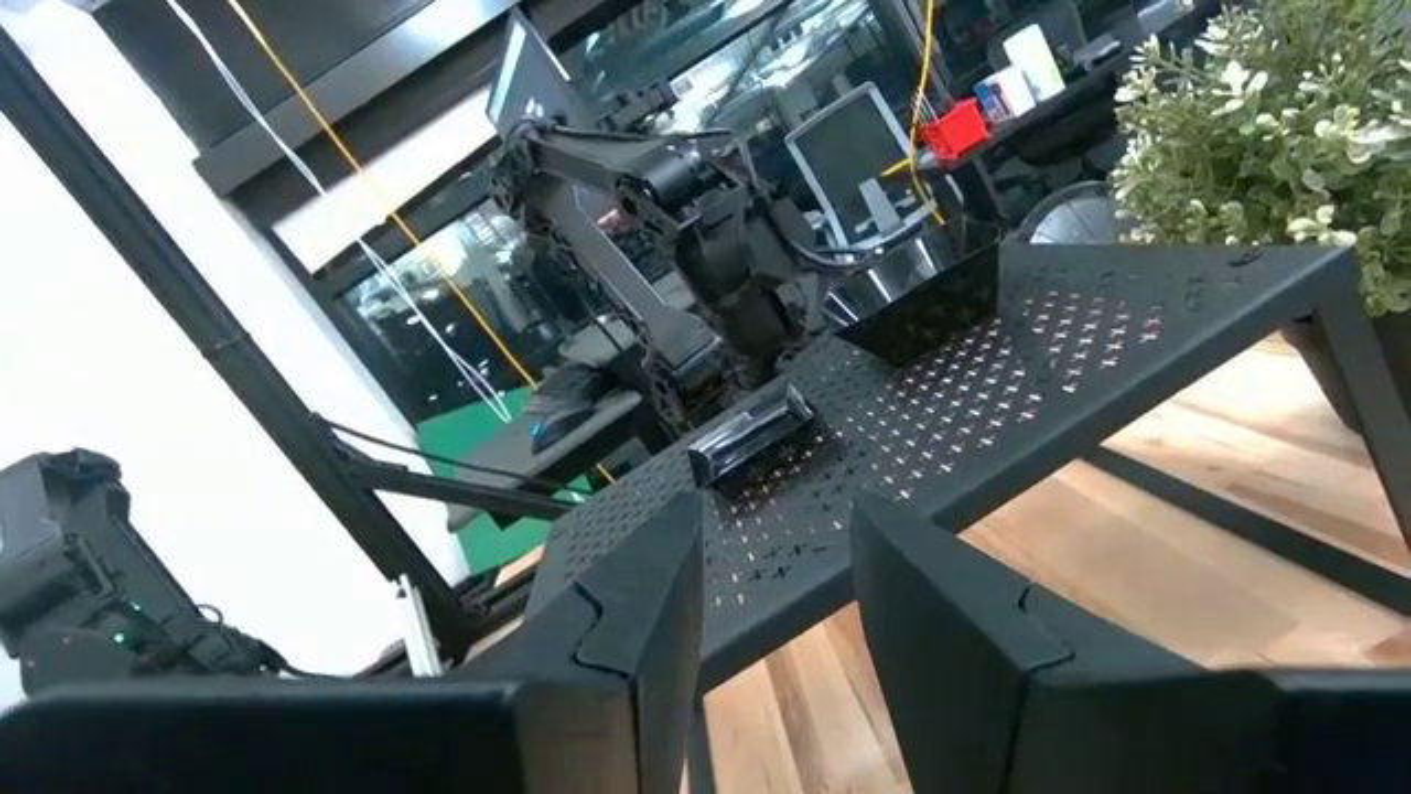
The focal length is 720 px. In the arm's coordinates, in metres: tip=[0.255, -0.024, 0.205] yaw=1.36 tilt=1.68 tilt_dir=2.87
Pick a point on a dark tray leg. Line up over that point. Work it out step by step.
Dark tray leg: pixel (1315, 554)
Spot straight below the gripper: below the image
Error right in the image ≈ 0.160 m
Error up in the image ≈ 0.186 m
Image right, in the arm's axes = (cos(yaw), sin(yaw)) = (cos(1.36), sin(1.36)) = (0.209, 0.978)
Image up, in the arm's axes = (-sin(yaw), cos(yaw)) = (-0.978, 0.209)
Move = error right * image right + error up * image up = 0.160 * (0.209, 0.978) + 0.186 * (-0.978, 0.209) = (-0.148, 0.195) m
Goal = tip + move = (0.255, -0.024) + (-0.148, 0.195) = (0.107, 0.171) m
Distance to move = sqrt((-0.148)^2 + 0.195^2) = 0.245 m
Already lined up (within 0.02 m)? 0.245 >= 0.02, so no
